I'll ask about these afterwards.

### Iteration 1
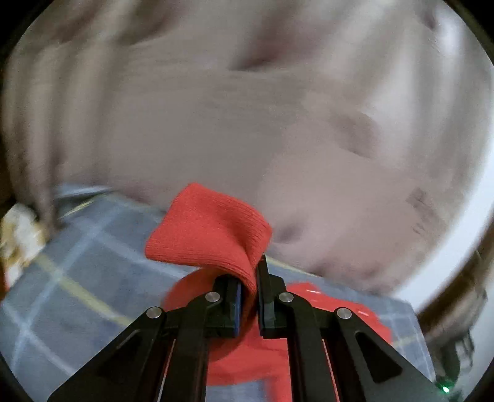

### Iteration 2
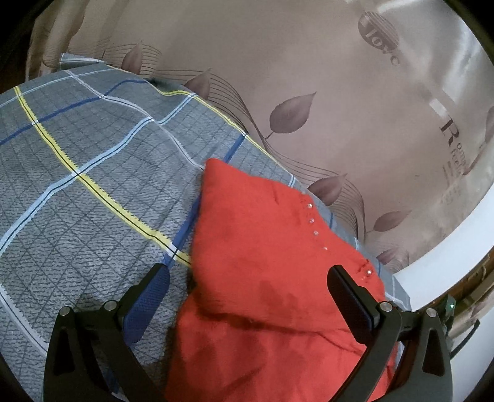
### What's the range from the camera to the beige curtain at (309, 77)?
227 mm

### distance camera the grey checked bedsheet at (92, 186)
109 mm

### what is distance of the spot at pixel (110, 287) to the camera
81 mm

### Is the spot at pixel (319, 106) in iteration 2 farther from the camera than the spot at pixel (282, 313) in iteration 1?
yes

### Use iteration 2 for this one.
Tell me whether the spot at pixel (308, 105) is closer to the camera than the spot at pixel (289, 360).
no

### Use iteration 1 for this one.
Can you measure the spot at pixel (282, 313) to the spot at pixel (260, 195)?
278 mm

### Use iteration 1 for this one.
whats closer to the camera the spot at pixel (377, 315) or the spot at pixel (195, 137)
the spot at pixel (195, 137)

